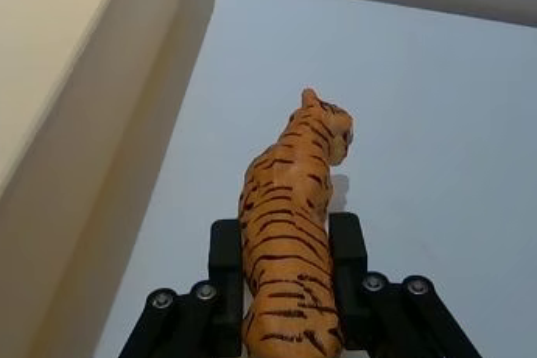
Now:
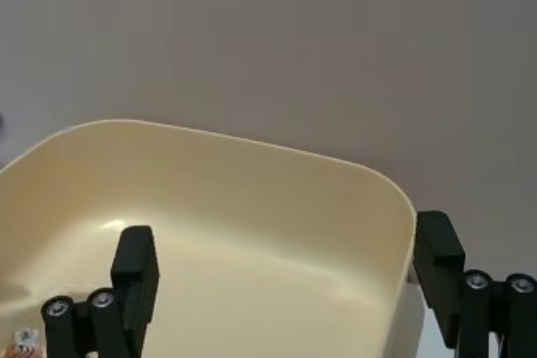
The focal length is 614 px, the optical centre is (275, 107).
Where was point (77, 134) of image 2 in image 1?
out of view
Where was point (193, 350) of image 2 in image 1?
out of view
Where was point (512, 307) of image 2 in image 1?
on the gripper
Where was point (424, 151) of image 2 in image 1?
out of view
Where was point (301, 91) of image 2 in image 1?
out of view
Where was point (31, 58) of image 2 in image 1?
out of view
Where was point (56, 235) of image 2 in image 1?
out of view
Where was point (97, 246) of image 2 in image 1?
out of view
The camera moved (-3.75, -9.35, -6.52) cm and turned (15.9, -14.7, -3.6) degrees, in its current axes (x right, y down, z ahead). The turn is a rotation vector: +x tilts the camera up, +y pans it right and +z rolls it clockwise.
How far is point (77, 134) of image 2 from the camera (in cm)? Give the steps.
Same point in image 1: out of view, so can't triangulate
Estimated depth: about 40.5 cm
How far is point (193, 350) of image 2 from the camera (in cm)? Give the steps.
Same point in image 1: out of view, so can't triangulate
Estimated depth: about 35.1 cm
